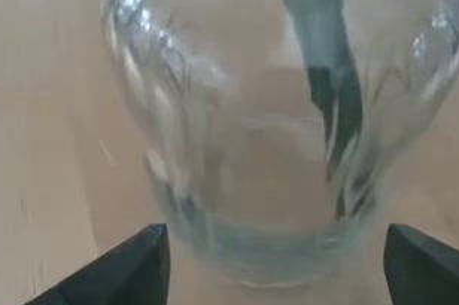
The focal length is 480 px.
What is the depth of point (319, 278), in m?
0.127
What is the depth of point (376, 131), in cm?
14.5
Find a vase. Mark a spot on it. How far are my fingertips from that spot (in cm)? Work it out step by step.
Where the fingertips would meet: at (287, 250), depth ~ 10.9 cm
Vase: at (289, 5), depth ~ 15.8 cm
Ahead = object depth - fingertip depth = 15.8 - 10.9 = 4.9 cm
Right of the fingertips ~ 0.6 cm
Down from the fingertips ~ -7.2 cm
Total distance = sqrt(ahead**2 + right**2 + down**2) = sqrt(4.9**2 + 0.6**2 + (-7.2)**2) = 8.7 cm
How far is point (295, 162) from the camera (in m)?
0.138
